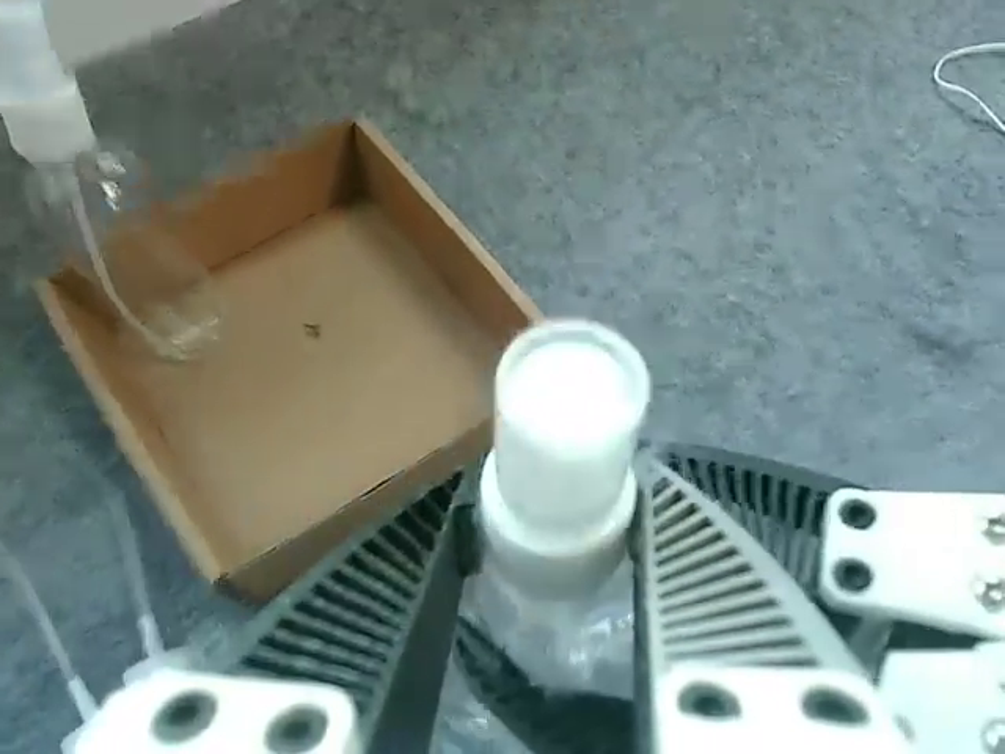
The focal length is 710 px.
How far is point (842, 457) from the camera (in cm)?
28.7
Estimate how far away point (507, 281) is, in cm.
29.5
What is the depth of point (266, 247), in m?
0.33
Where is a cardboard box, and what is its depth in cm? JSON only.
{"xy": [339, 399], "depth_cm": 29.5}
